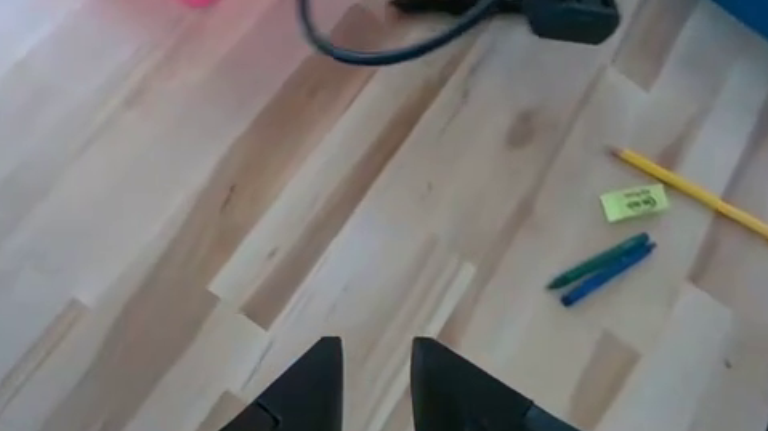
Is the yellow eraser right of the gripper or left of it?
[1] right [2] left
[1]
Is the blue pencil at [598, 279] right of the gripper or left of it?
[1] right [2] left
[1]
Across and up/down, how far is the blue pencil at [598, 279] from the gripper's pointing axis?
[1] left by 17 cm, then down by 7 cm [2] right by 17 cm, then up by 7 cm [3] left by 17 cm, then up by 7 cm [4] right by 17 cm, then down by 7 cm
[4]
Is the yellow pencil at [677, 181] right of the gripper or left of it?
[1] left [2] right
[2]
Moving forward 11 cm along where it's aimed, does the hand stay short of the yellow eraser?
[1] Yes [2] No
[1]
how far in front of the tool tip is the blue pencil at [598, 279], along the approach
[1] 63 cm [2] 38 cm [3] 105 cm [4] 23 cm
[4]
